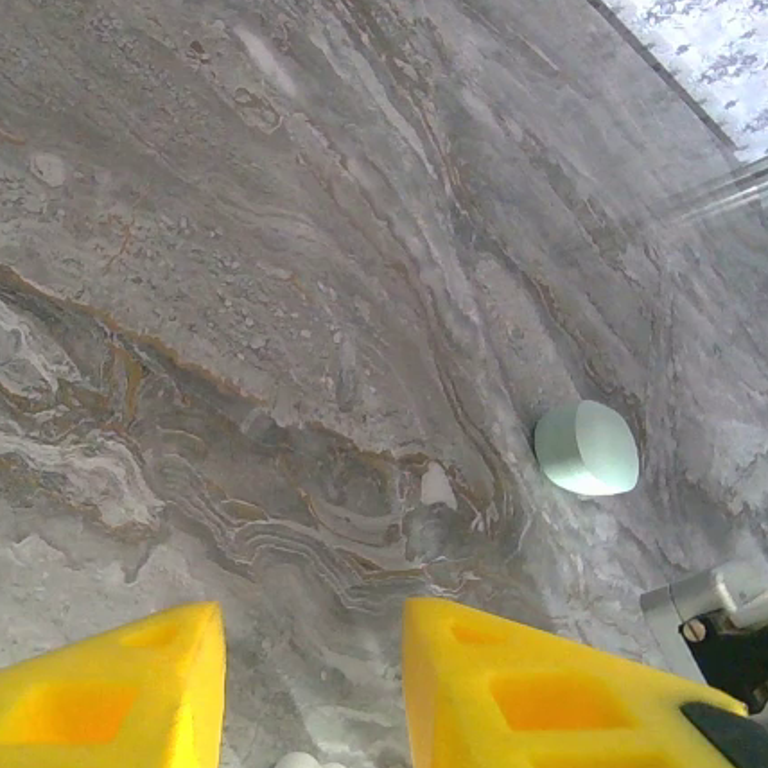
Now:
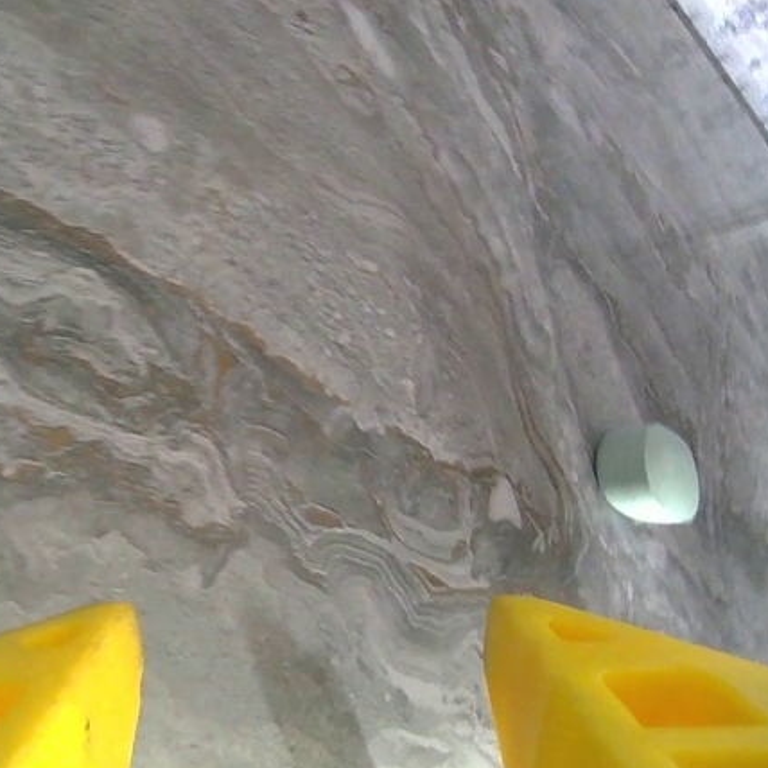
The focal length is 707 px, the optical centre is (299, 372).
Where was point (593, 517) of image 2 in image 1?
[534, 495]
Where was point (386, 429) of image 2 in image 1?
[307, 425]
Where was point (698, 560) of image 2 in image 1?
[653, 530]
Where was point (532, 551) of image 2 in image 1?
[470, 531]
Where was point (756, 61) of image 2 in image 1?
[683, 47]
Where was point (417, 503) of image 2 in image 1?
[343, 492]
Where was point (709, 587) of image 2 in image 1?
[667, 555]
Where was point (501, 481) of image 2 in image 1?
[432, 466]
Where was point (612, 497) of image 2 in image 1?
[553, 475]
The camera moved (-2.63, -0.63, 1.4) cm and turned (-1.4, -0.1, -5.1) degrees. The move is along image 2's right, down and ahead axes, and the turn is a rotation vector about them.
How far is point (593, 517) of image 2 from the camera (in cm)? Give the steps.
Match in image 1: (534, 495)
Lens distortion: small
Corrected for the turn = (534, 495) rotated by (1.4, 0.1, 5.1) degrees = (523, 498)
Disparity in x = 523 - 593 = -70 px
Pixels from centre = 523 - 299 = 224 px
Depth = (focal length * move right - pixels from centre * move ahead) / disparity = (707 * (-2.63) - 224 * 1.4) / (-70) = (-1859.41 - 313.6) / (-70) = -2173.01 / (-70) = 31.0 cm
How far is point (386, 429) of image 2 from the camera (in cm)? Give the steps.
Match in image 1: (307, 425)
Lens distortion: small
Corrected for the turn = (307, 425) rotated by (1.4, 0.1, 5.1) degrees = (304, 408)
Disparity in x = 304 - 386 = -82 px
Pixels from centre = 304 - 299 = 5 px
Depth = (focal length * move right - pixels from centre * move ahead) / disparity = (707 * (-2.63) - 5 * 1.4) / (-82) = (-1859.41 - 7) / (-82) = -1866.41 / (-82) = 22.8 cm
